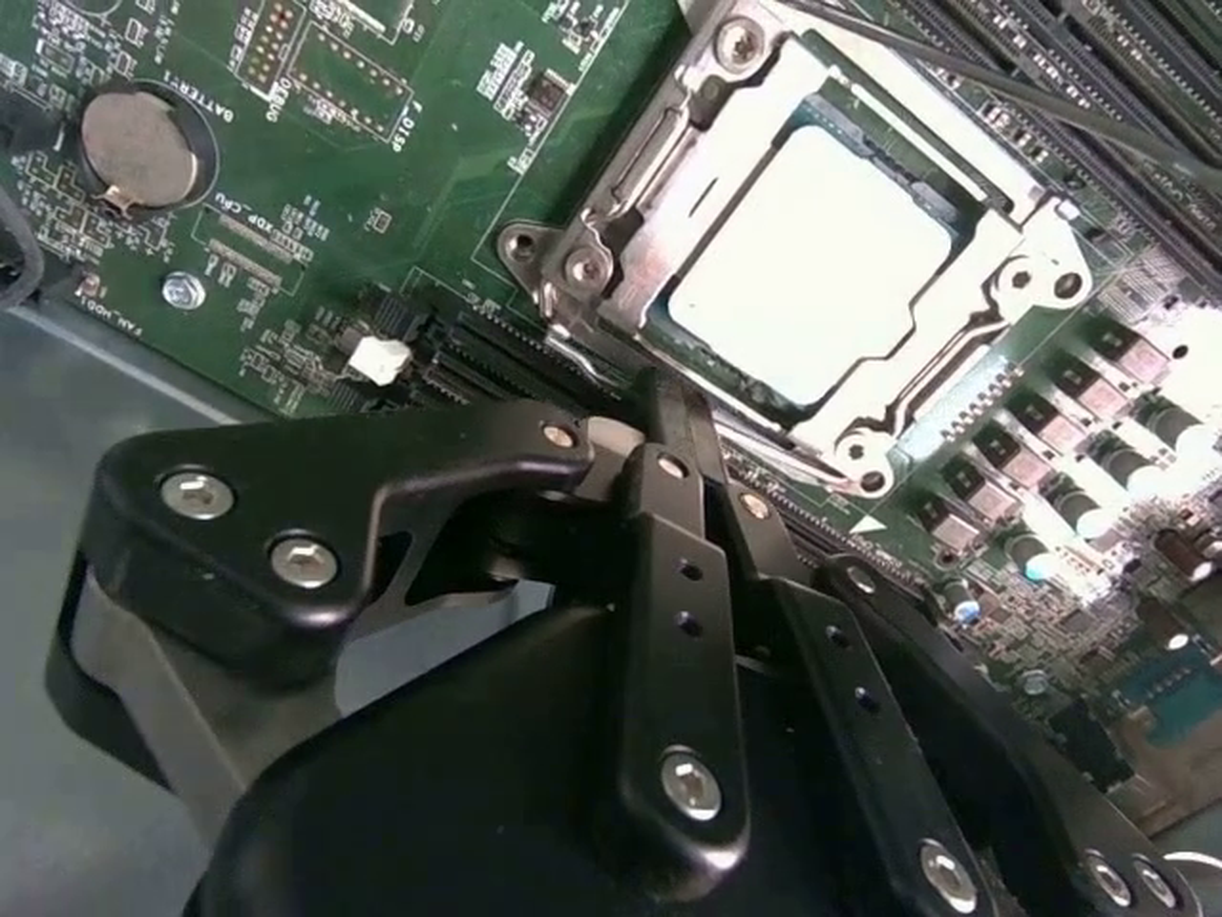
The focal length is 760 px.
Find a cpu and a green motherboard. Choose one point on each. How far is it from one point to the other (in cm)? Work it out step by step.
Cpu: pixel (812, 258), depth ≈ 14.3 cm
Green motherboard: pixel (384, 213), depth ≈ 14.8 cm
Offset in the image plane ≈ 8.3 cm
Depth offset = 14.8 − 14.3 = 0.5 cm
Distance = √(offset in the image plane² + depth offset²) = √(8.3² + 0.5²) = 8.3 cm
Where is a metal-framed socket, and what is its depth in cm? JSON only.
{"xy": [821, 115], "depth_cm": 13.5}
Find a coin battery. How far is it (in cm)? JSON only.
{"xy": [140, 151], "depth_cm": 13.7}
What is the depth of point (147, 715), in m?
0.069
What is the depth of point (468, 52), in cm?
13.4
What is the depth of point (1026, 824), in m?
0.084
